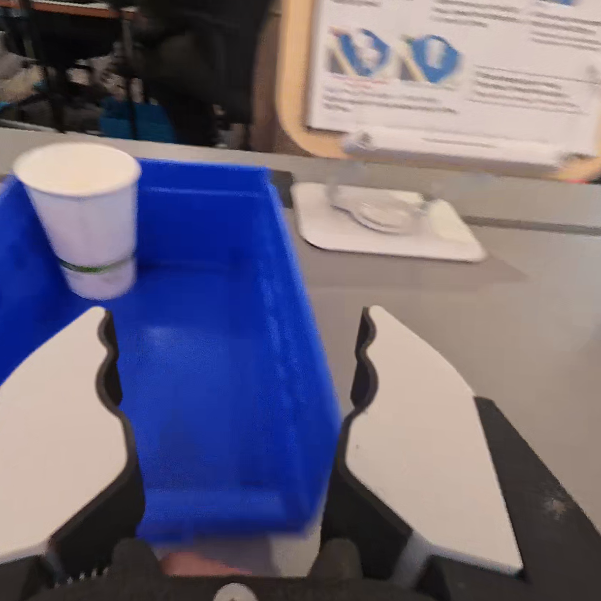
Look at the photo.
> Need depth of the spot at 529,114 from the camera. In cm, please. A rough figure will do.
42
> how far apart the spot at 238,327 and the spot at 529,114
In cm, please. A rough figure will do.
34
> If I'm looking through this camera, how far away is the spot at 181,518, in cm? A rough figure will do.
18
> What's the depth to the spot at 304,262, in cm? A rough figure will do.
46
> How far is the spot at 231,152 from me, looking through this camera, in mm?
654
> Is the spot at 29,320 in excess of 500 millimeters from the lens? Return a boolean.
false
